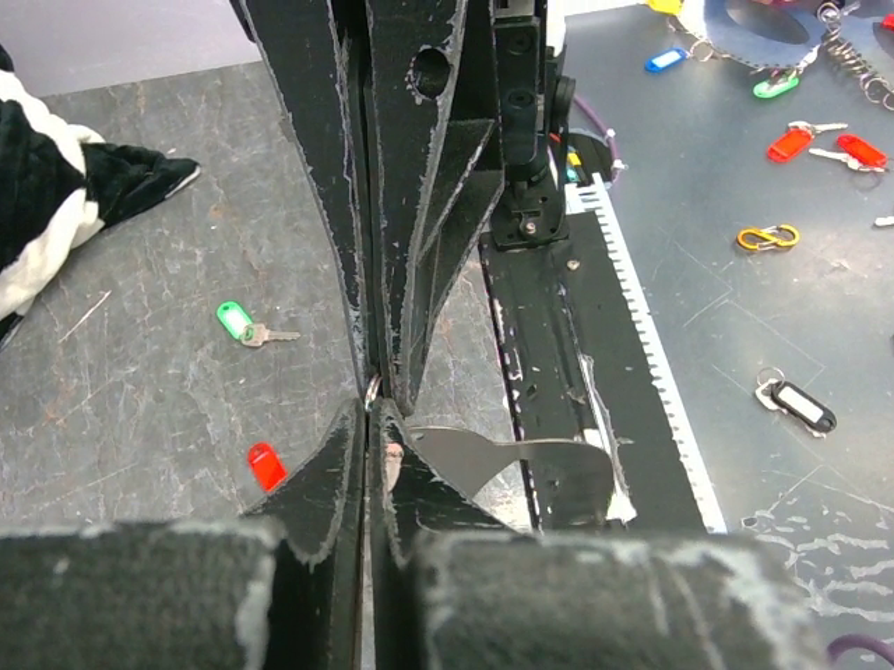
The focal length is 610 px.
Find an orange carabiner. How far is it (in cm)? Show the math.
Pixel: (778, 236)
Edge pixels: (736, 240), (799, 235)
Size in the image = sqrt((799 - 736)**2 + (240 - 235)**2) = 63 px
True size ~ 5.5 cm
Depth = focal length * true size / size in the image = 610 * 5.5 / 63 = 53.3 cm
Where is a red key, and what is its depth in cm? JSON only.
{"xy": [795, 140], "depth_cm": 58.3}
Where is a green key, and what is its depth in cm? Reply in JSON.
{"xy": [236, 321], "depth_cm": 56.1}
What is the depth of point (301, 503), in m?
0.086
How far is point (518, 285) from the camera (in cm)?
54.4
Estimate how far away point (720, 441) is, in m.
0.449
